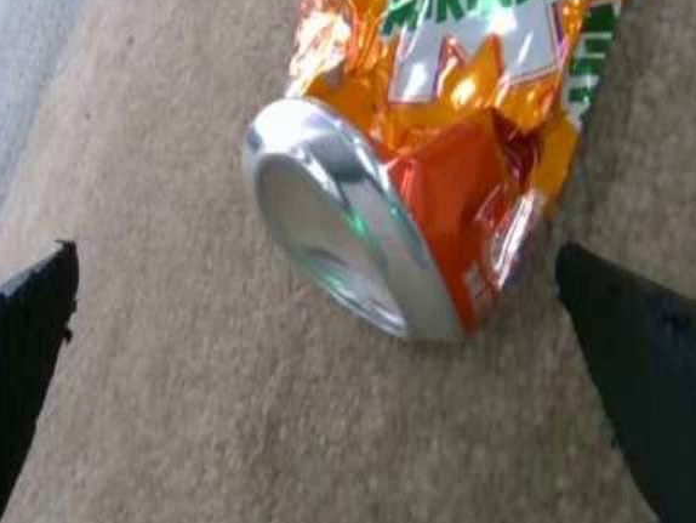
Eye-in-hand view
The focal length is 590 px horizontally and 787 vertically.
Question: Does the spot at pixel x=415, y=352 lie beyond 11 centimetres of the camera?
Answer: Yes

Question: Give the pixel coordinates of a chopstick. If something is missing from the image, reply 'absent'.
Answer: absent

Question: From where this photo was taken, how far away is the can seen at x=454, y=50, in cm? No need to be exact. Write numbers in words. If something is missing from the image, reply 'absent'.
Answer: Fourteen centimetres

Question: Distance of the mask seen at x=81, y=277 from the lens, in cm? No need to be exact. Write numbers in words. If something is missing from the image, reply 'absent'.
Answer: absent

